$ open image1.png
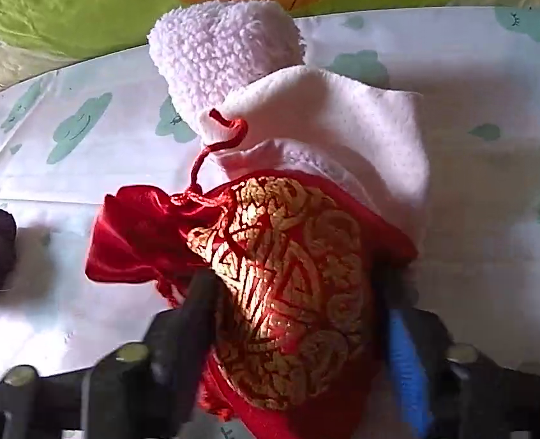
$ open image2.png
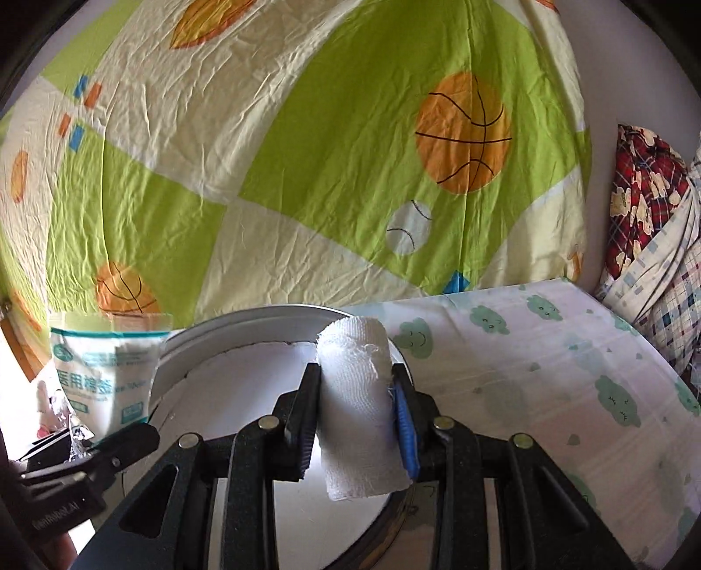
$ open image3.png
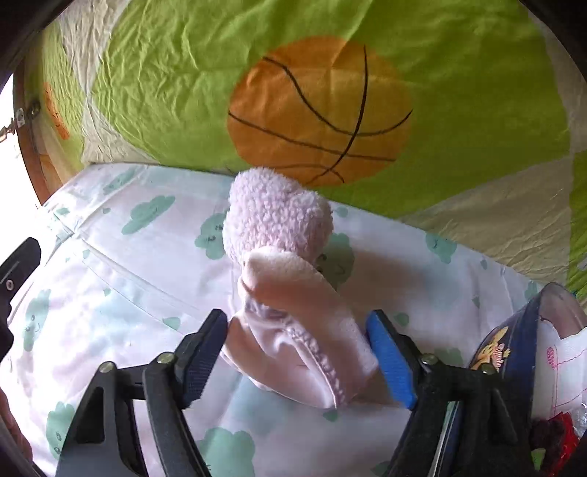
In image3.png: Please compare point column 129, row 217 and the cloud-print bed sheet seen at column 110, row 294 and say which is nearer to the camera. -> the cloud-print bed sheet seen at column 110, row 294
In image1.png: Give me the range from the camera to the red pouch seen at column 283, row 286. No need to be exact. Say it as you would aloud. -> four inches
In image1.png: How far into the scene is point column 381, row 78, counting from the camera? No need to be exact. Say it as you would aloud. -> eight inches
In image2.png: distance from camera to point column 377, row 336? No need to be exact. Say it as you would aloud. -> five inches
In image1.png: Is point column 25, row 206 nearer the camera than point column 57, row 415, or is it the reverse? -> point column 57, row 415
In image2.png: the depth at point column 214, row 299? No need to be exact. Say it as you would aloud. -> fifteen inches
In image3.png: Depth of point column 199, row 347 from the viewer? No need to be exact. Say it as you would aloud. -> three inches
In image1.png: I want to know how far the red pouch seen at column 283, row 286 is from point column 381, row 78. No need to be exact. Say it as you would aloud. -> six inches
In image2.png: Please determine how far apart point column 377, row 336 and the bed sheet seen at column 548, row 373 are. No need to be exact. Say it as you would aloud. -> eight inches
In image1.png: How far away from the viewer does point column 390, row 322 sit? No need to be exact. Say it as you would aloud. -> four inches
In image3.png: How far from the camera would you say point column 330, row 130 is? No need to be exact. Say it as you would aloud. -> six inches
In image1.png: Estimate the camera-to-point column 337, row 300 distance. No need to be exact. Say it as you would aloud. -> four inches
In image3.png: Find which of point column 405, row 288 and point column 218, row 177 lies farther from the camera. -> point column 218, row 177
